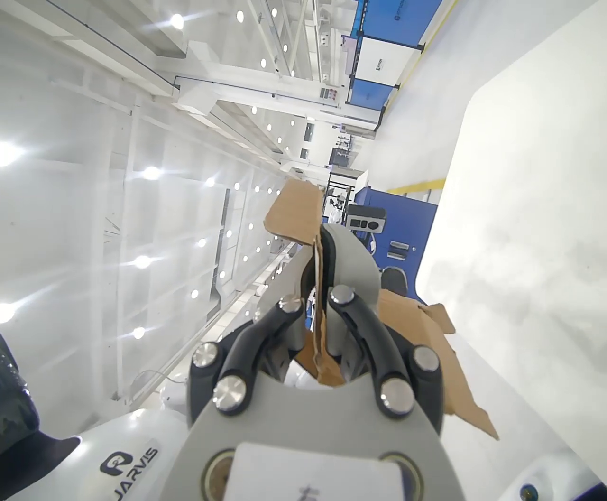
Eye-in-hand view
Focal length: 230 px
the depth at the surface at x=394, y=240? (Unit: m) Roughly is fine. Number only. 1.3
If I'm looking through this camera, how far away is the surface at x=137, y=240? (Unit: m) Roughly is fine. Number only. 3.6
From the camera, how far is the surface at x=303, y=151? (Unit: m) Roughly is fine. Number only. 7.0
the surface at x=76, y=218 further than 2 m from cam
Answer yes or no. Yes
